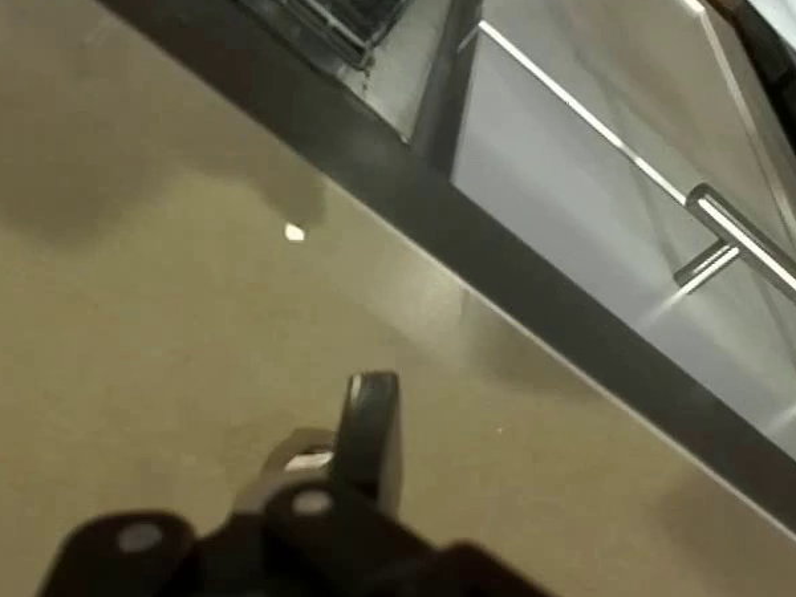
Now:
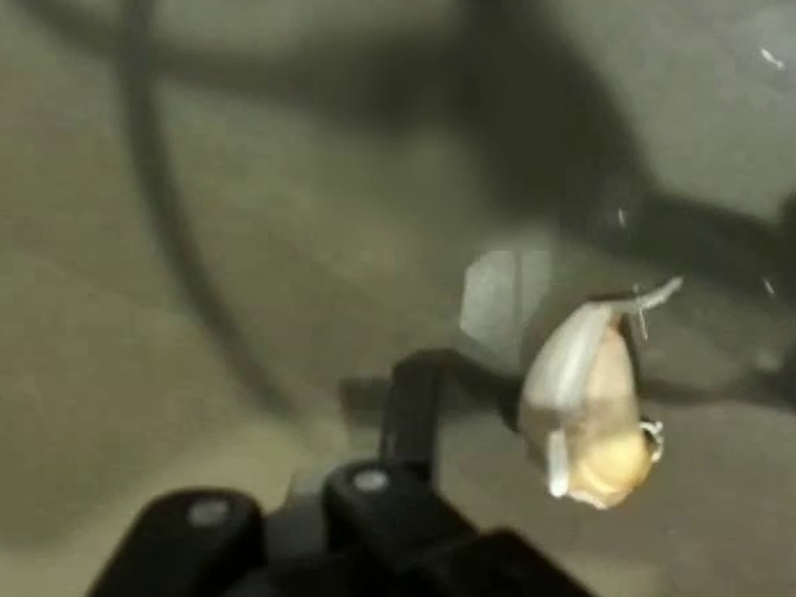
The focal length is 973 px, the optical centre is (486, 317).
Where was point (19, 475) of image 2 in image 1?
out of view
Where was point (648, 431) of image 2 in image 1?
hidden
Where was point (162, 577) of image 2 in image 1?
on the gripper
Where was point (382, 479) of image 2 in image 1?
on the gripper
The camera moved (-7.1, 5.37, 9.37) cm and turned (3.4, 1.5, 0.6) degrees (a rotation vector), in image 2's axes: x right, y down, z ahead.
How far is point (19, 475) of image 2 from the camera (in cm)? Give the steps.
Same point in image 1: out of view, so can't triangulate
Estimated depth ≈ 18.3 cm
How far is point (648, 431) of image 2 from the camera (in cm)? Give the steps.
Same point in image 1: hidden, so can't triangulate
Estimated depth ≈ 17.2 cm
